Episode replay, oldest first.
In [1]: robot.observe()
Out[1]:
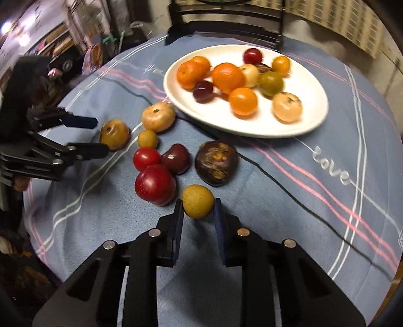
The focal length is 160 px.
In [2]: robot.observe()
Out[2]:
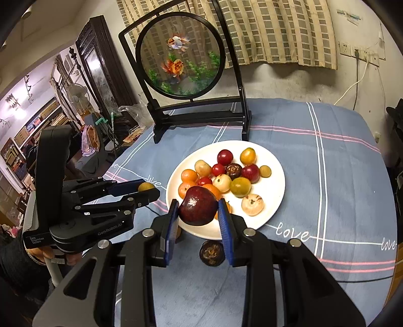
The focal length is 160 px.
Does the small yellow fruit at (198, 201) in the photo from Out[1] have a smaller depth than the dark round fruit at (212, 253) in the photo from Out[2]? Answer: yes
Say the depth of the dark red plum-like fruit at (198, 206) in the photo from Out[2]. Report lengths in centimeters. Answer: about 10.8 cm
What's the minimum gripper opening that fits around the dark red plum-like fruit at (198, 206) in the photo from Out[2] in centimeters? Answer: about 2.7 cm
